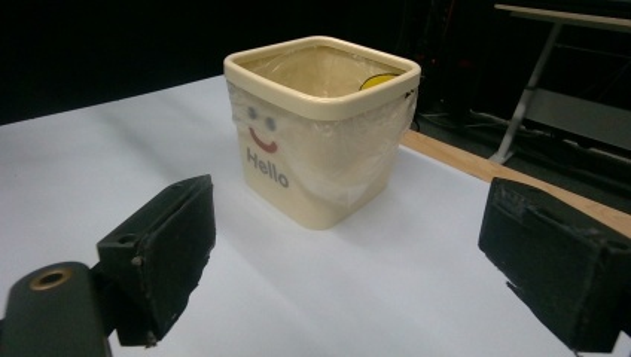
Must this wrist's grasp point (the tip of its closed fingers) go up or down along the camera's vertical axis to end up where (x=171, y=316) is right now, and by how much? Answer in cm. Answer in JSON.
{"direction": "down", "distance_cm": 2.4}

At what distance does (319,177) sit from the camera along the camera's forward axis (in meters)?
0.29

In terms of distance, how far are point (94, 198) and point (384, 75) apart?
35.8 cm

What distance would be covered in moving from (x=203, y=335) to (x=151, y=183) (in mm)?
219

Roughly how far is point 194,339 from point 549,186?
19.35 inches

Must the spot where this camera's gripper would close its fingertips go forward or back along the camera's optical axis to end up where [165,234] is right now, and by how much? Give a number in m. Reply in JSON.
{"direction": "back", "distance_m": 0.044}

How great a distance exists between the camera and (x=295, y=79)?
1.308 feet

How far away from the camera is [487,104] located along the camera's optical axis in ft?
6.11

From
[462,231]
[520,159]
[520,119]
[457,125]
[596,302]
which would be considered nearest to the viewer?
[596,302]

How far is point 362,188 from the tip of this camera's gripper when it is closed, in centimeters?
20.2

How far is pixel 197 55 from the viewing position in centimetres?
76.4

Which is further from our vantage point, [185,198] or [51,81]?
[51,81]

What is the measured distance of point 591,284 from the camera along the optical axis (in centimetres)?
6.2

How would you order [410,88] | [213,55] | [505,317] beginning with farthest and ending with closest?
[213,55], [410,88], [505,317]

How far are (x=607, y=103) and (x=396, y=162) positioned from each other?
1.59 m

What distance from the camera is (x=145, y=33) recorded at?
0.66 m

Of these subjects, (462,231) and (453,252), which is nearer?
(453,252)

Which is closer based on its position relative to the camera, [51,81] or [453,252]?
[453,252]

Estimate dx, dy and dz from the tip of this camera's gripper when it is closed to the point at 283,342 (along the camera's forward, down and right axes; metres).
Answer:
(0.131, 0.118, -0.033)

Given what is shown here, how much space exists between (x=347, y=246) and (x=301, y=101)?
0.15m

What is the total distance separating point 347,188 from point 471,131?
1915 millimetres

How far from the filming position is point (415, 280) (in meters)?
0.30

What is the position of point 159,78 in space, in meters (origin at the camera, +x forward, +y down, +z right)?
(0.709, -0.221, -0.341)

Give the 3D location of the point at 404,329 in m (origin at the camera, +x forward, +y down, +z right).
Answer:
(0.257, 0.121, 0.071)

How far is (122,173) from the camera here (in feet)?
1.34

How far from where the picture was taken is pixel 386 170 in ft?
1.21

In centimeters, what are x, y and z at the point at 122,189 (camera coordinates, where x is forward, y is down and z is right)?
(38.1, 1.4, -22.7)
